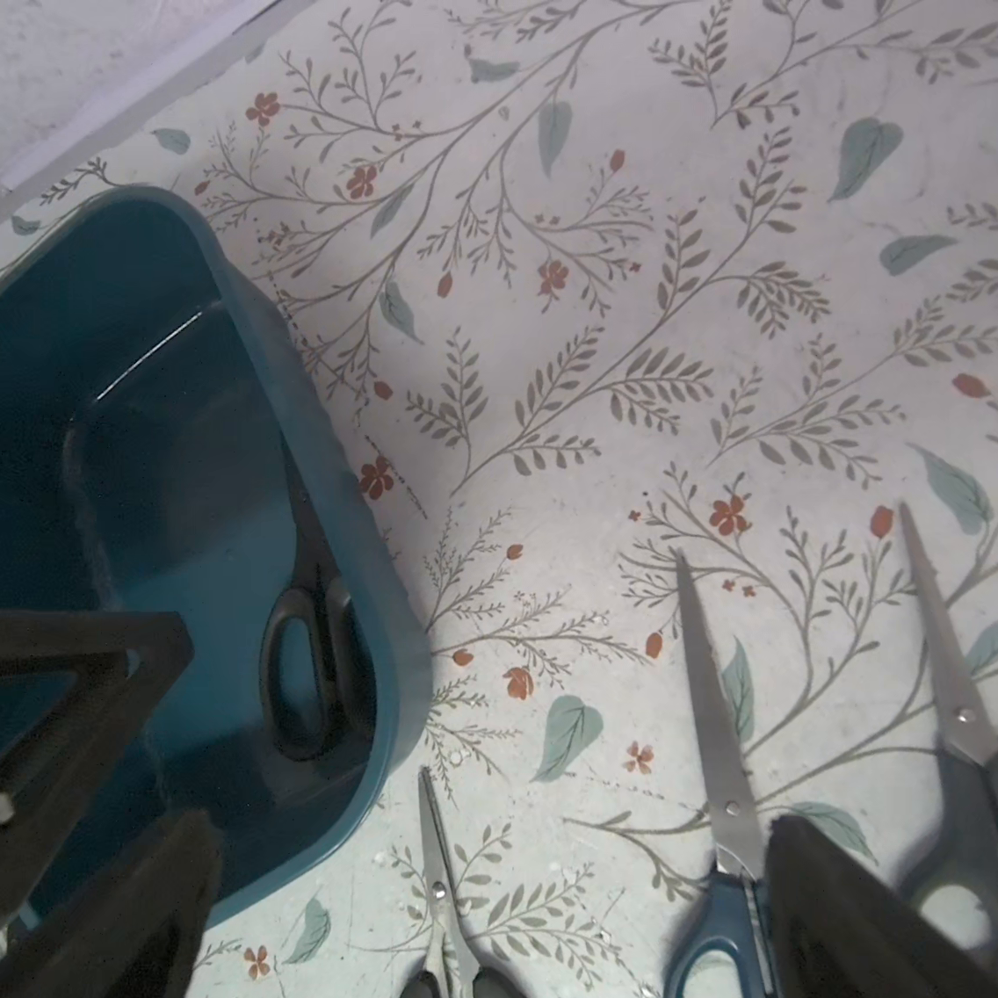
Operator: So how far away from us is the scissors seen at [996, 854] in this picture?
Robot: 175 millimeters
Operator: How big a vertical shift, in the gripper's own frame, aims the gripper at the scissors seen at [996, 854]?
Robot: Down by 74 millimeters
